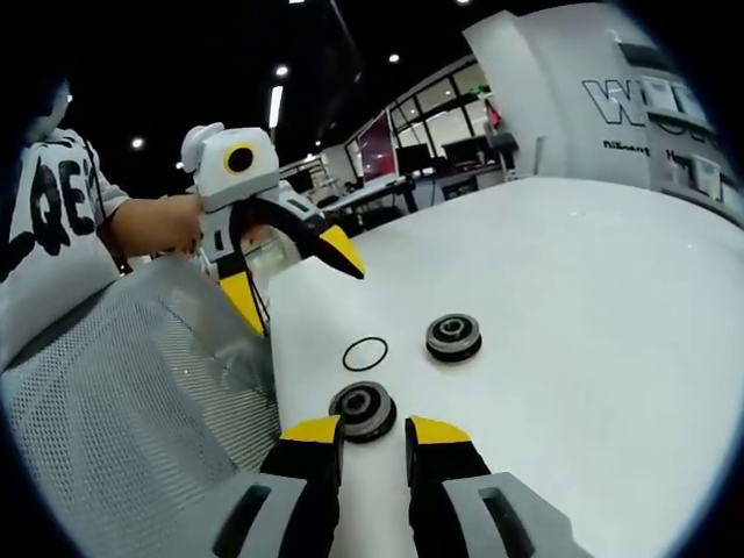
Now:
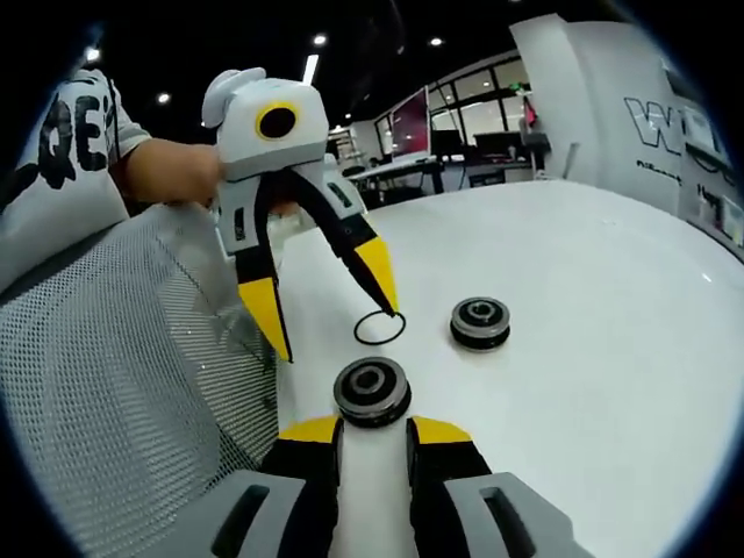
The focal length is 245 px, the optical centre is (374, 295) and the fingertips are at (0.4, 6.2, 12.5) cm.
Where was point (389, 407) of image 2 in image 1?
[377, 423]
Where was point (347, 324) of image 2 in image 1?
[335, 354]
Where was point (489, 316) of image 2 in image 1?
[460, 331]
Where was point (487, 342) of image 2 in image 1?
[462, 354]
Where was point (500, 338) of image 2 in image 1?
[473, 349]
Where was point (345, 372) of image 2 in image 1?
[337, 398]
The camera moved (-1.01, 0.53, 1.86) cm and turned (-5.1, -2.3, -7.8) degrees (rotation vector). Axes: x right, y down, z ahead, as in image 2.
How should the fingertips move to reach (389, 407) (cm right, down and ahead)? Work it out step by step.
In image 1: (377, 423)
Lens distortion: too large to triangulate
Depth ≈ 11.6 cm
Right of the camera ≈ 0.8 cm
Down from the camera ≈ 5.7 cm
From the fingertips = (right, down, depth) − fingertips = (0.8, 5.7, 11.6) − (0.4, 6.2, 12.5) = (0.4, -0.5, -0.9) cm
Between the fingers? yes
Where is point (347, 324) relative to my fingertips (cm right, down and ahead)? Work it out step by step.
In image 1: (335, 354)
Lens distortion: small
With the camera's turn undone = (335, 354) rotated by (5.1, 2.3, 7.8) degrees = (340, 326)
Disparity in x = 340 − 347 = -7 px, too small to triangulate
Depth ≈ 21.2 cm
Right of the camera = (x − centre x) × depth / focal length = (347 − 374) × 21.2 / 245 = -2.3 cm
Down from the camera = (y − centre y) × depth / focal length = (324 − 295) × 21.2 / 245 = 2.5 cm
From the fingertips = (right, down, depth) − fingertips = (-2.3, 2.5, 21.2) − (0.4, 6.2, 12.5) = (-2.7, -3.7, 8.7) cm
Between the fingers? no
